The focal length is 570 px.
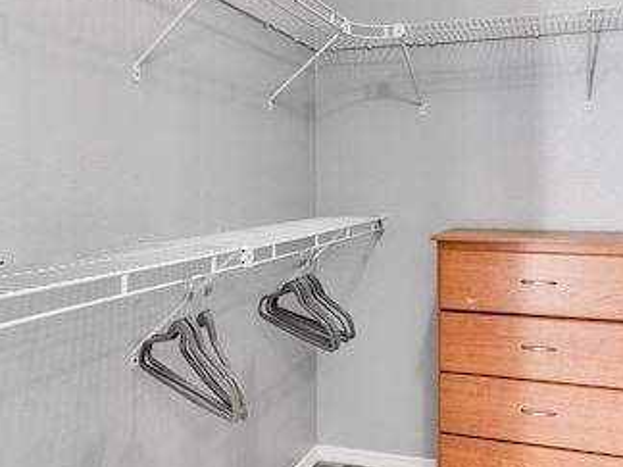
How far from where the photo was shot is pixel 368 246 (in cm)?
250

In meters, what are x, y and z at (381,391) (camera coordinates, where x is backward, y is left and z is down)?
(-2.54, -0.32, 0.67)

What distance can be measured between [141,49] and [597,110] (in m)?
1.65

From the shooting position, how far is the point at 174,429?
5.74 feet

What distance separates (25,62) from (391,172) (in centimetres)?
153

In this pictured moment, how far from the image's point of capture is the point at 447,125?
2317mm

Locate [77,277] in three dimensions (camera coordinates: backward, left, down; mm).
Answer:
(-1065, 396, 69)

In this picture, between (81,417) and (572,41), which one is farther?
(572,41)

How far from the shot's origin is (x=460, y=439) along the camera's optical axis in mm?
2036

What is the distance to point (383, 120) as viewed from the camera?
242cm

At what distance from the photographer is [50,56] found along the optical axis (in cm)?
128

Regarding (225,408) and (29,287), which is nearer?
(29,287)

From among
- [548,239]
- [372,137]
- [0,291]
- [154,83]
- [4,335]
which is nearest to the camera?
[0,291]

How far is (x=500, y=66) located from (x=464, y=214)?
0.63 metres

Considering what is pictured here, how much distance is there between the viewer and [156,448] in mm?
1692

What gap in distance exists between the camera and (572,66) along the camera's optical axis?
2078 mm

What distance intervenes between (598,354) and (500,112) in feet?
3.27

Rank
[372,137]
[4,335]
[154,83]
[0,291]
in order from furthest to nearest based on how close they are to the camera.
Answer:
[372,137] > [154,83] > [4,335] > [0,291]

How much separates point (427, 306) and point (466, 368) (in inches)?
17.3

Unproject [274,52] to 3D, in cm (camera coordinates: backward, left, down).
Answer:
(-216, 13, -70)

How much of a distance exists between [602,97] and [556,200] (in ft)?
1.46

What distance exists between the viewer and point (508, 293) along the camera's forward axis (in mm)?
1904

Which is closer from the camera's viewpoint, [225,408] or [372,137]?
[225,408]
